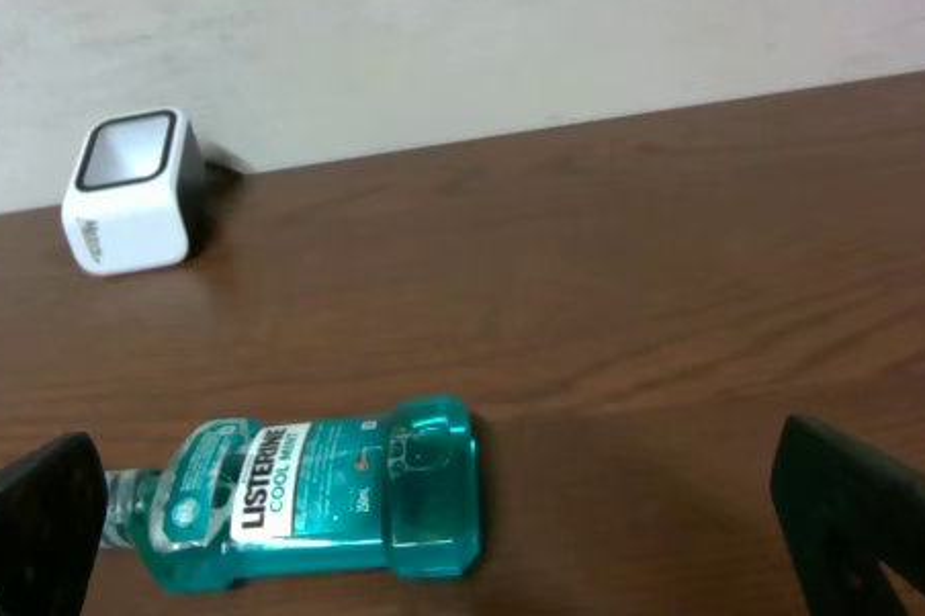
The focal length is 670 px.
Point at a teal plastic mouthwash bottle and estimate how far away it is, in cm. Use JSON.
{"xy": [340, 494], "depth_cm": 25.1}
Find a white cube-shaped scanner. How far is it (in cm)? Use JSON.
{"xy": [136, 193], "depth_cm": 47.0}
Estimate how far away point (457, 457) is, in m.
0.258
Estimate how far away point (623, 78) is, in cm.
56.9
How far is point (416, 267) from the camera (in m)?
0.443
